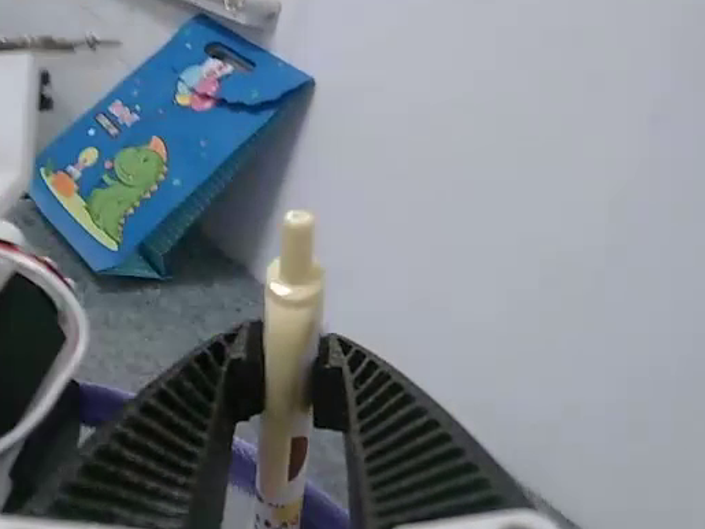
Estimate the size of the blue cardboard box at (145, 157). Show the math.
Actual span ≈ 27.3 cm
Opposite edges: (76, 251), (237, 36)
Apparent span = sqrt((237 - 76)^2 + (251 - 36)^2) = 269 px
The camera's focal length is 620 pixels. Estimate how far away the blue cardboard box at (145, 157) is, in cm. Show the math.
Distance = focal length * actual span / apparent span = 620 * 27.3 / 269 = 62.9 cm
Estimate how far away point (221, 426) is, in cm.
10.2
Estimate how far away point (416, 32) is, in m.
0.521
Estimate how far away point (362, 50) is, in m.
0.556
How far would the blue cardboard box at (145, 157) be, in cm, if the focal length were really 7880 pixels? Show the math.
Distance = focal length * actual span / apparent span = 7880 * 27.3 / 269 = 799.7 cm
